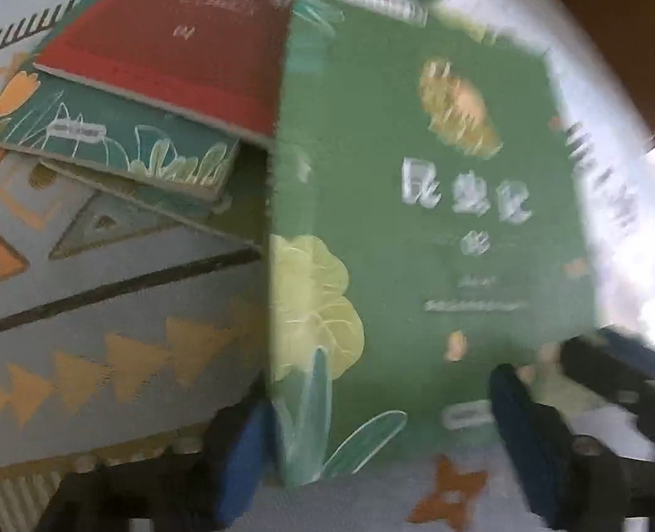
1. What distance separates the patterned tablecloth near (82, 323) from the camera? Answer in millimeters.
132 millimeters.
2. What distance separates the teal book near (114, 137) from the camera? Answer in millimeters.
142 millimeters.
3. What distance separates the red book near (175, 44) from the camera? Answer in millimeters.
158 millimeters.
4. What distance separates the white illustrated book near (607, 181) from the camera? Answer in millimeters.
212 millimeters.
